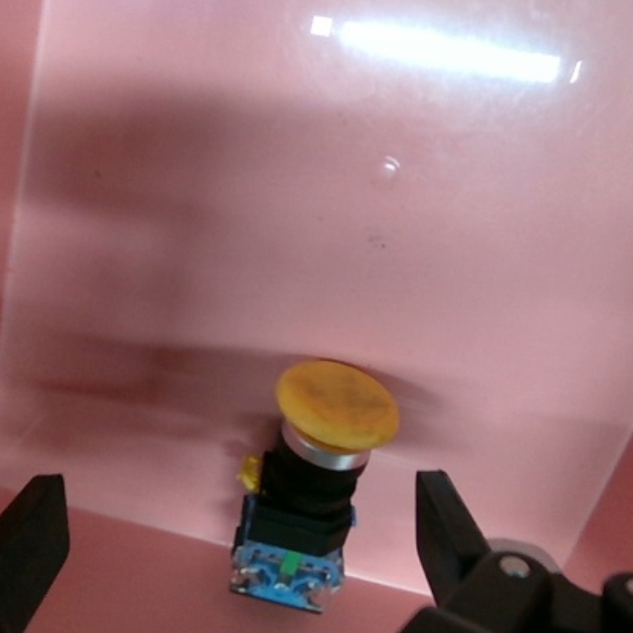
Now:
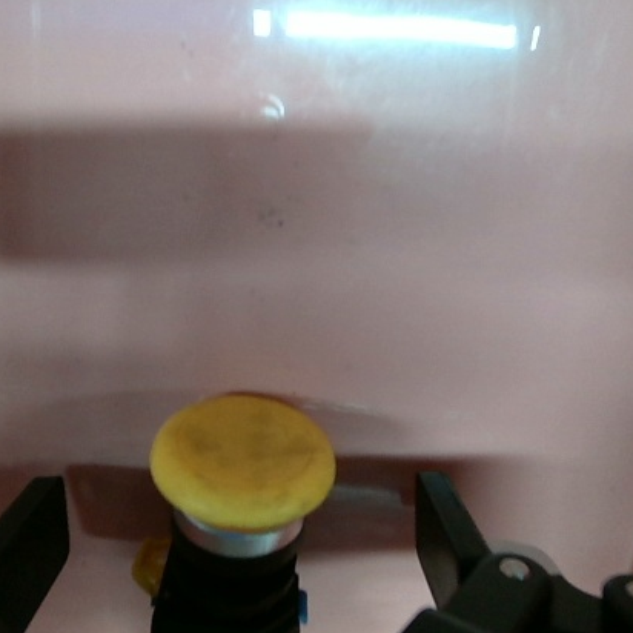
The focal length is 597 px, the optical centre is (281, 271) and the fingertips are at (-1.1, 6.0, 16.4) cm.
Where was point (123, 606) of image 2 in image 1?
[218, 504]
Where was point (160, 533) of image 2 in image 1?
[255, 453]
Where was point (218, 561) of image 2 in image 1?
[317, 469]
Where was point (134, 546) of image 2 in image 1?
[234, 460]
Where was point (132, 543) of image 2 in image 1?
[233, 457]
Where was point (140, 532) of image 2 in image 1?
[240, 449]
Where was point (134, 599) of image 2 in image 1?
[226, 501]
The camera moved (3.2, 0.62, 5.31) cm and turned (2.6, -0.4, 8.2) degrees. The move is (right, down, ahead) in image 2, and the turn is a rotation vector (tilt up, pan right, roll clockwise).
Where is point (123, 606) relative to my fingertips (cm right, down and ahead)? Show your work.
Same point in image 1: (218, 504)
Lens distortion: small
Without the rotation = (218, 504) rotated by (-2.6, 0.4, -8.2) degrees = (257, 542)
Disparity in x = 257 − 123 = 134 px
Pixels from centre = 257 − 281 = -24 px
Depth = (focal length × move right − pixels from centre × move ahead) / disparity = (597 × 3.2 − (-24) × 5.31) / 134 = (1910.4 − (-127.44)) / 134 = 2037.84 / 134 = 15.2 cm
Right of the camera = (x − centre x) × depth / focal length = (123 − 281) × 15.2 / 597 = -4.0 cm
Down from the camera = (y − centre y) × depth / focal length = (606 − 271) × 15.2 / 597 = 8.5 cm
Offset = (right, down, depth) − fingertips = (-4.0, 8.5, 15.2) − (-1.1, 6.0, 16.4) = (-2.9, 2.5, -1.2) cm
Between the fingers? no
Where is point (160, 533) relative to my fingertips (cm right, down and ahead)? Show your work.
Same point in image 1: (255, 453)
Lens distortion: small
Without the rotation = (255, 453) rotated by (-2.6, 0.4, -8.2) degrees = (287, 485)
Disparity in x = 287 − 160 = 127 px
Pixels from centre = 287 − 281 = 6 px
Depth = (focal length × move right − pixels from centre × move ahead) / disparity = (597 × 3.2 − 6 × 5.31) / 127 = (1910.4 − 31.86) / 127 = 1878.54 / 127 = 14.8 cm
Right of the camera = (x − centre x) × depth / focal length = (160 − 281) × 14.8 / 597 = -3.0 cm
Down from the camera = (y − centre y) × depth / focal length = (533 − 271) × 14.8 / 597 = 6.5 cm
Offset = (right, down, depth) − fingertips = (-3.0, 6.5, 14.8) − (-1.1, 6.0, 16.4) = (-1.9, 0.5, -1.6) cm
Between the fingers? yes
